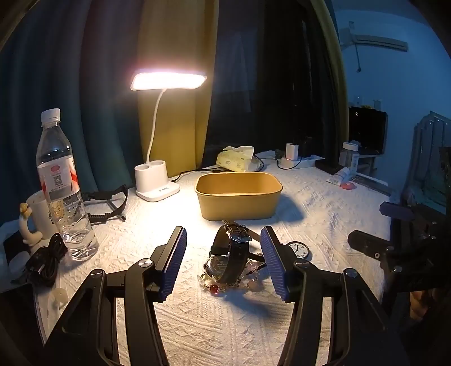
1. When adding a border on one side to centre the desk lamp, which side gets the border, right or left?
left
2. If the picture stays fixed, which way must the frame move to put the desk lamp in the centre, left or right?
left
